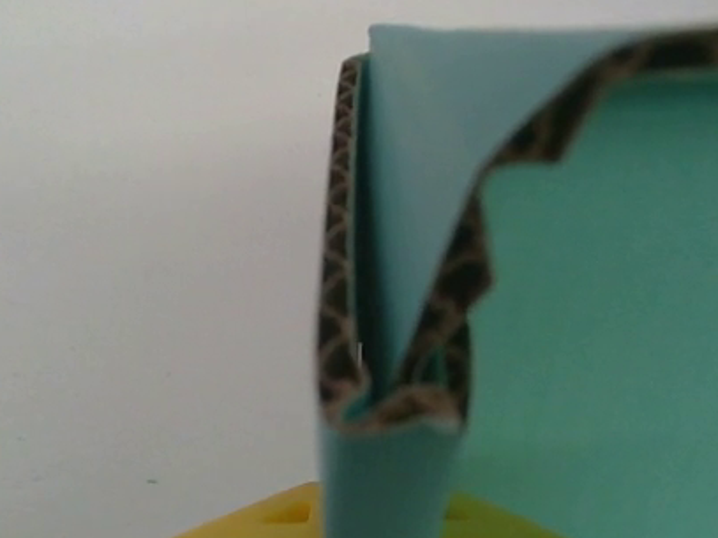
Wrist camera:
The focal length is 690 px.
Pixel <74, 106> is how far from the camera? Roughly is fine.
27 cm

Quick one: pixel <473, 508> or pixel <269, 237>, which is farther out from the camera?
pixel <269, 237>

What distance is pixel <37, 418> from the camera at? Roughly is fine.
20 cm

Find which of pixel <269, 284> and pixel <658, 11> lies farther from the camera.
pixel <658, 11>

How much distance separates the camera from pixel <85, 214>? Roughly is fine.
25 cm

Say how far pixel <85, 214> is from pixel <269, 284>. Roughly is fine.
7 cm

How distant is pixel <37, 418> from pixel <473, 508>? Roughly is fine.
17 cm

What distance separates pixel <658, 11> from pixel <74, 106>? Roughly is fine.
33 cm

